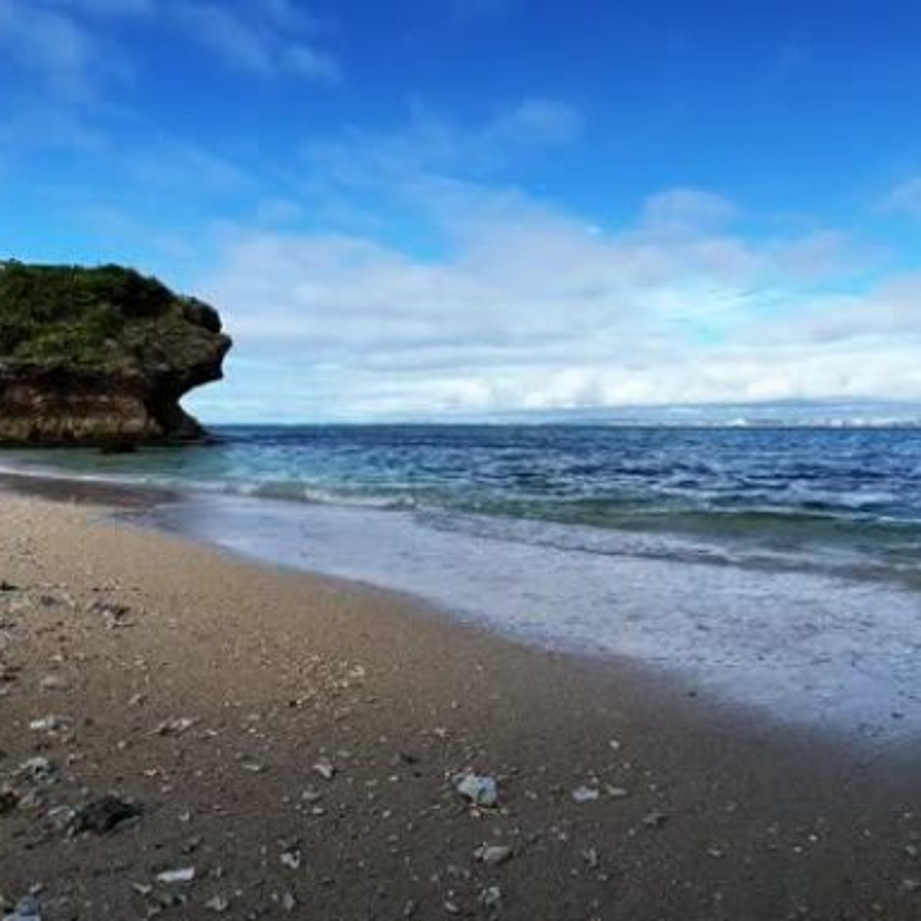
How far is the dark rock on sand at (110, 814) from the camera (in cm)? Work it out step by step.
Edge pixels: (74, 831), (134, 801)
Actual size ~ 29.8 cm
Size in the image = sqrt((134 - 74)**2 + (831 - 801)**2) = 67 px
Focal length ~ 890 px
Depth = focal length * actual size / size in the image = 890 * 29.8 / 67 = 395.9 cm
